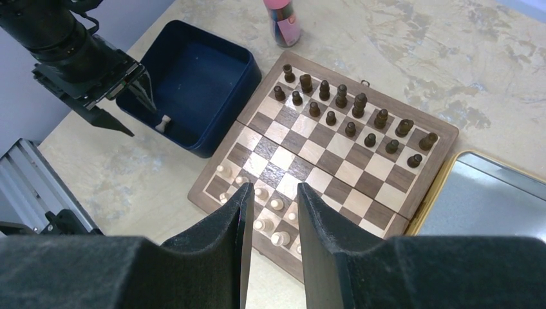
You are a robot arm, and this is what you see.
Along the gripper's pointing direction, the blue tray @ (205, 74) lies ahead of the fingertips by 0.353 m.
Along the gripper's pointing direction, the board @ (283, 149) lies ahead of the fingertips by 0.188 m.
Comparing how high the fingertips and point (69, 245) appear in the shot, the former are higher.
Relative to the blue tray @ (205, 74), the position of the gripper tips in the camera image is lower.
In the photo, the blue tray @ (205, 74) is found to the left of the gripper.
